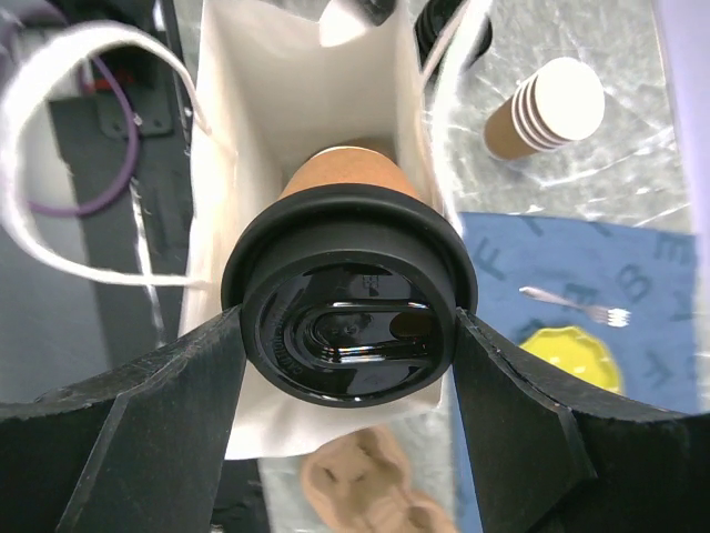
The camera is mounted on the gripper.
> From the camera, how far is the spot at pixel 483,123 (cm)? Just the number.
58.4
> From the camera, how far is the spot at pixel 53,147 (cm)? Just the number.
44.1
> From the camera, how far is the spot at pixel 174,117 (cm)? Just the number.
47.5
> From the camera, how far is the spot at pixel 208,442 (cm)? Just the number.
11.1
> From the camera, how far is the spot at pixel 575,299 (cm)? Just the number.
60.1
> From the camera, how far is the spot at pixel 428,91 (cm)? Just the number.
56.5
> Tell me the distance from the viewpoint to the spot at pixel 458,139. (in cm) Just the number.
57.2
